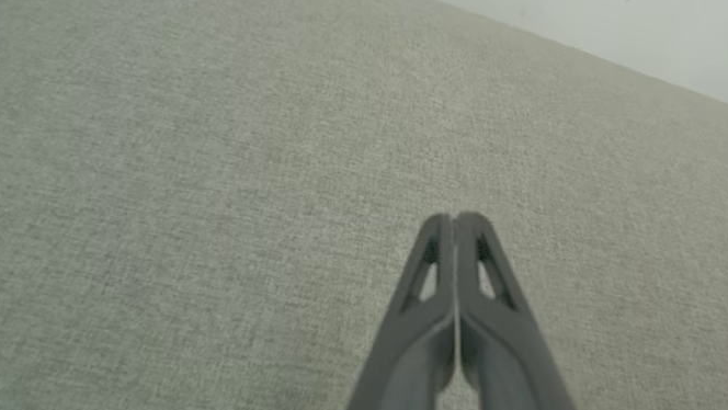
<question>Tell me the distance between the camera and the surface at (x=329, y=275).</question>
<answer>About 18.4 centimeters.</answer>
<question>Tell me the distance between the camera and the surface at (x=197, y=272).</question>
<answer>About 17.5 centimeters.</answer>
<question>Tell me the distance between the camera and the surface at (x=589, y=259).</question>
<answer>About 21.5 centimeters.</answer>
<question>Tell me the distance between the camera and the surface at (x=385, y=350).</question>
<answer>About 7.5 centimeters.</answer>
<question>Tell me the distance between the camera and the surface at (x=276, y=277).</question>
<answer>About 18.0 centimeters.</answer>
